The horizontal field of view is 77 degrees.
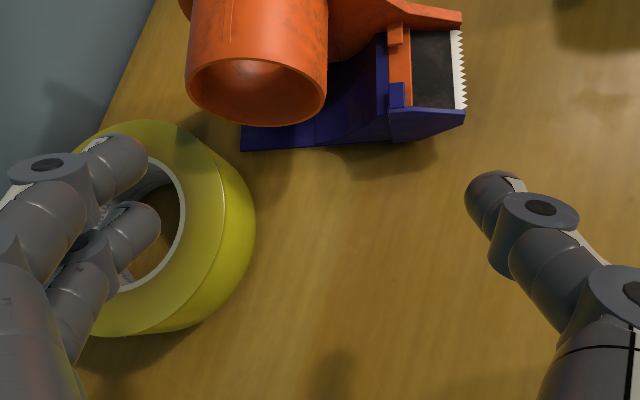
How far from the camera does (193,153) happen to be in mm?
238

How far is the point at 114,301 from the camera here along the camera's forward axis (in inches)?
8.87

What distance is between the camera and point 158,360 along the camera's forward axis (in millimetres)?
261

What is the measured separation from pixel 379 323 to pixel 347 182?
0.292 feet

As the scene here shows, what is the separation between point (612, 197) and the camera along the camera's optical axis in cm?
22.5

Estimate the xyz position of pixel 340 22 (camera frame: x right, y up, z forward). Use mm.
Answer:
(12, 103, 234)

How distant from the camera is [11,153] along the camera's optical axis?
0.266 meters

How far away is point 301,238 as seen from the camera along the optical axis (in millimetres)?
260

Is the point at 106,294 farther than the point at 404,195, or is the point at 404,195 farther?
the point at 404,195

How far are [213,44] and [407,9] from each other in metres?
0.112

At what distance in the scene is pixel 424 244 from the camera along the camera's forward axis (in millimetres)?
241

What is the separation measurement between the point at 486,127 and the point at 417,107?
0.060 metres

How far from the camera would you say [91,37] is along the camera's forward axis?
11.76 inches

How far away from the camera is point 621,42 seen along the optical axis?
24.5 centimetres

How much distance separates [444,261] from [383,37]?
0.449 ft

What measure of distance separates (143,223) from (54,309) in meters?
0.039

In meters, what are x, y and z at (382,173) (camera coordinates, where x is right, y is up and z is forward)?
(0.040, 0.017, 0.258)

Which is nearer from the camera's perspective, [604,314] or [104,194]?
[604,314]

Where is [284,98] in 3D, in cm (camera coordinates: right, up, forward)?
(-2.2, 6.2, 24.5)

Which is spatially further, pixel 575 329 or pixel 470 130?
pixel 470 130

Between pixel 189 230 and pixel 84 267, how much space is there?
126mm

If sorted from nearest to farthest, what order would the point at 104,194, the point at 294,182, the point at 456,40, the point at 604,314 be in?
the point at 604,314 → the point at 104,194 → the point at 456,40 → the point at 294,182

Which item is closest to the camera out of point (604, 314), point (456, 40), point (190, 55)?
point (604, 314)
